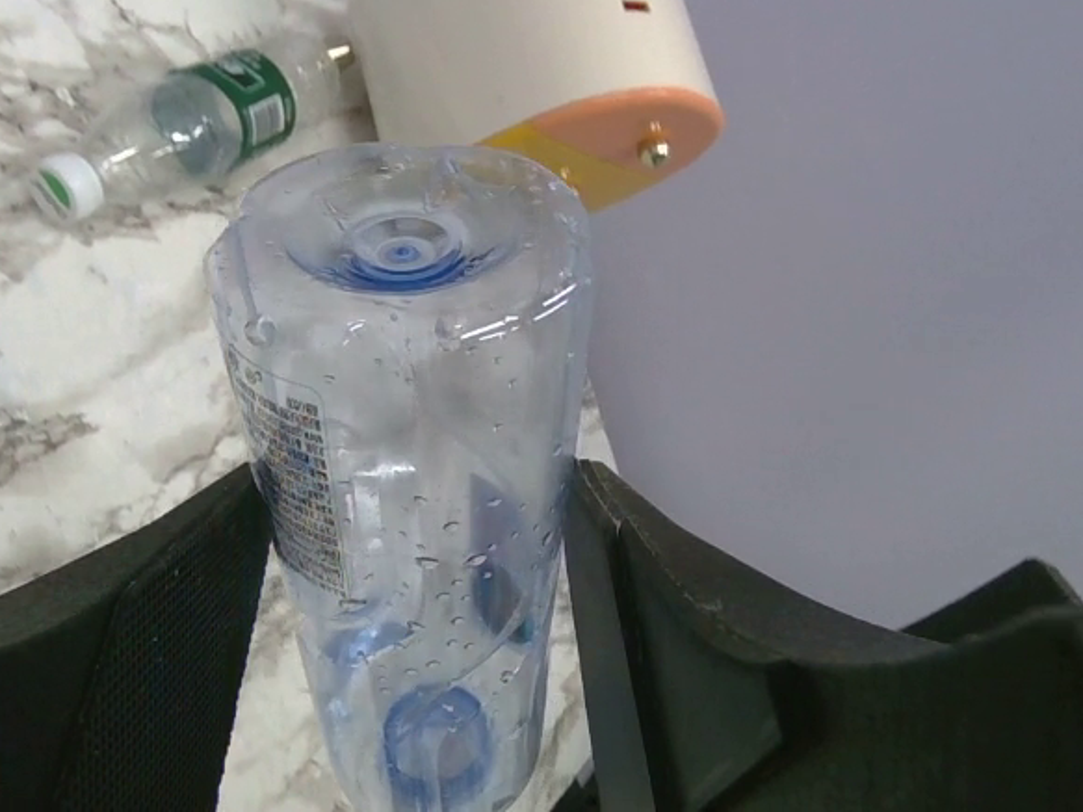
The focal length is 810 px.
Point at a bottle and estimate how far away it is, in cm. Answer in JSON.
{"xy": [400, 255], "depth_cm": 11.8}
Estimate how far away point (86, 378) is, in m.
0.41
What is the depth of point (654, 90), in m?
0.49
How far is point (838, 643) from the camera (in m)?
0.07
